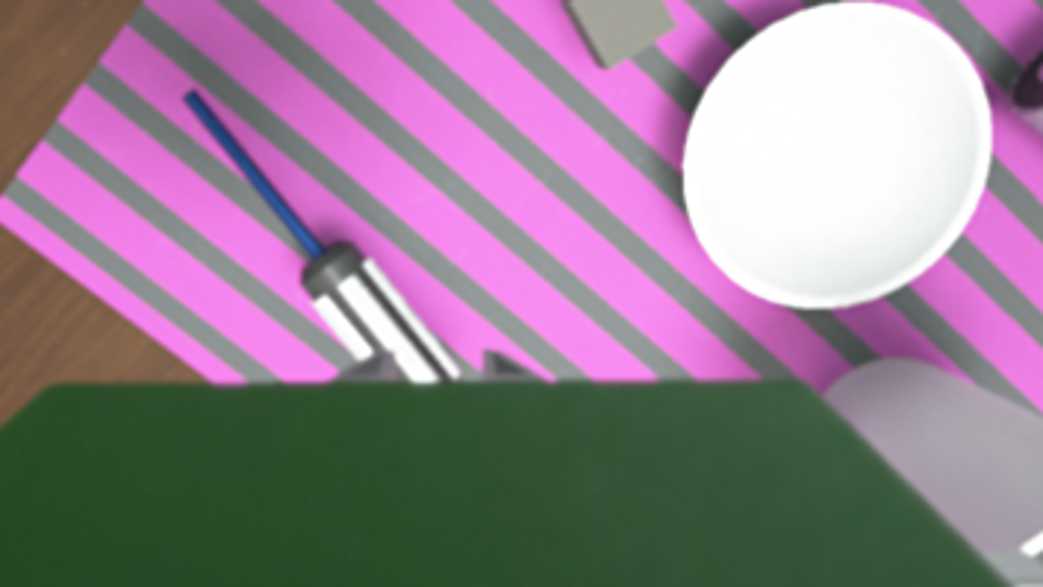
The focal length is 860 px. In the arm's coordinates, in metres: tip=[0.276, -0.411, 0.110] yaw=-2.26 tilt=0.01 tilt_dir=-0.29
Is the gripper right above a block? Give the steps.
Block: at (620, 13)
Spot straight below the gripper: (445, 220)
Gap right in the image ≈ 0.049 m
Gap up in the image ≈ 0.065 m
Image right, in the arm's axes = (cos(yaw), sin(yaw)) = (cos(-2.26), sin(-2.26)) = (-0.636, -0.772)
Image up, in the arm's axes = (-sin(yaw), cos(yaw)) = (0.772, -0.636)
Move = gap right × image right + gap up × image up = 0.049 × (-0.636, -0.772) + 0.065 × (0.772, -0.636) = (0.019, -0.079) m
Target = tip + move = (0.276, -0.411) + (0.019, -0.079) = (0.295, -0.490) m
Length of the move = √(0.019² + (-0.079)²) = 0.081 m
Lined up (within 0.02 m)? 0.081 ≥ 0.02, so no
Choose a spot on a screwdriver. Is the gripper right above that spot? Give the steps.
Screwdriver: at (343, 278)
Spot straight below the gripper: (445, 220)
Gap right in the image ≈ -0.031 m
Gap up in the image ≈ -0.013 m
Image right, in the arm's axes = (cos(yaw), sin(yaw)) = (cos(-2.26), sin(-2.26)) = (-0.636, -0.772)
Image up, in the arm's axes = (-sin(yaw), cos(yaw)) = (0.772, -0.636)
Move = gap right × image right + gap up × image up = -0.031 × (-0.636, -0.772) + (-0.013) × (0.772, -0.636) = (0.010, 0.032) m
Target = tip + move = (0.276, -0.411) + (0.010, 0.032) = (0.286, -0.379) m
Length of the move = √(0.010² + 0.032²) = 0.034 m
Lined up (within 0.02 m)? 0.034 ≥ 0.02, so no
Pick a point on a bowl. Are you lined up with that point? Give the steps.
Bowl: at (838, 154)
Spot straight below the gripper: (445, 220)
Gap right in the image ≈ 0.124 m
Gap up in the image ≈ 0.023 m
Image right, in the arm's axes = (cos(yaw), sin(yaw)) = (cos(-2.26), sin(-2.26)) = (-0.636, -0.772)
Image up, in the arm's axes = (-sin(yaw), cos(yaw)) = (0.772, -0.636)
Move = gap right × image right + gap up × image up = 0.124 × (-0.636, -0.772) + 0.023 × (0.772, -0.636) = (-0.061, -0.110) m
Target = tip + move = (0.276, -0.411) + (-0.061, -0.110) = (0.215, -0.521) m
Length of the move = √((-0.061)² + (-0.110)²) = 0.126 m
Lined up (within 0.02 m)? 0.126 ≥ 0.02, so no
